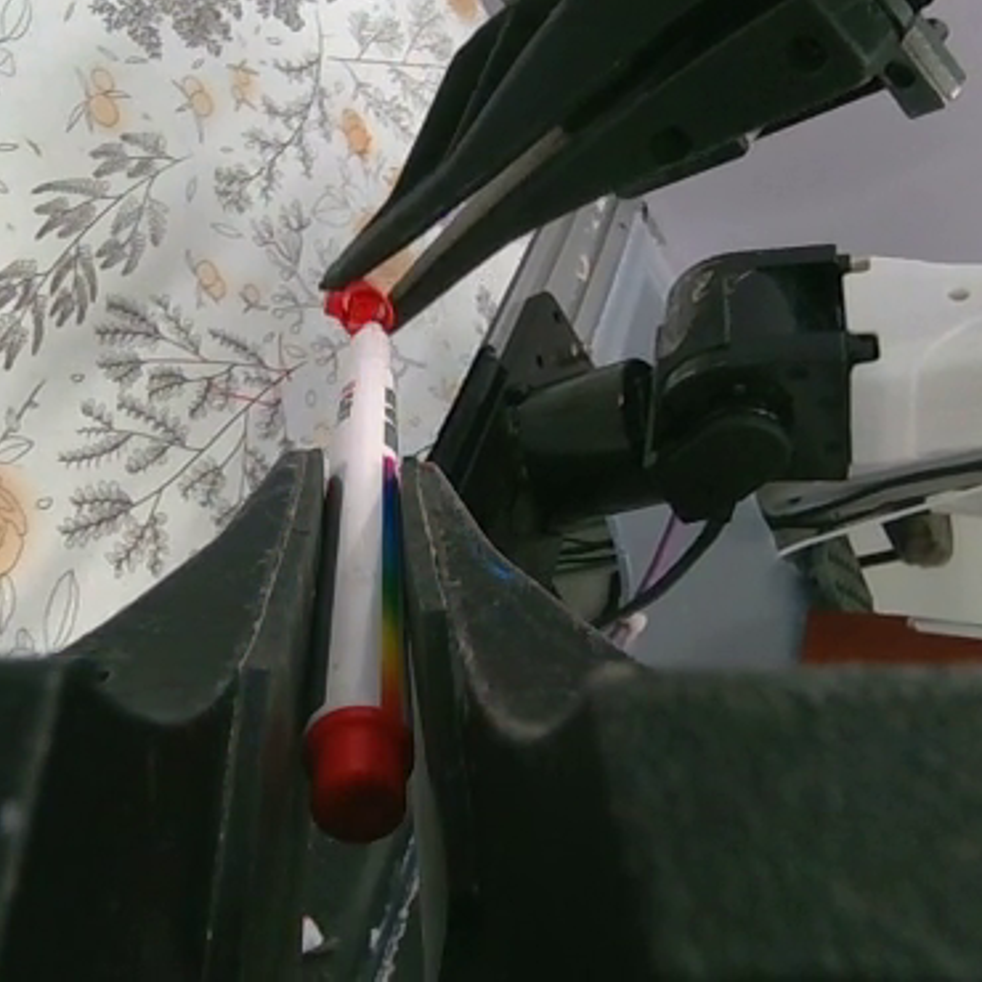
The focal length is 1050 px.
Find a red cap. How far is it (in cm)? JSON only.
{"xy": [359, 755], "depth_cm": 8.9}
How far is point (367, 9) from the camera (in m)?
0.48
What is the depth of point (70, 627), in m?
0.26
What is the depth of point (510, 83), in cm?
21.4
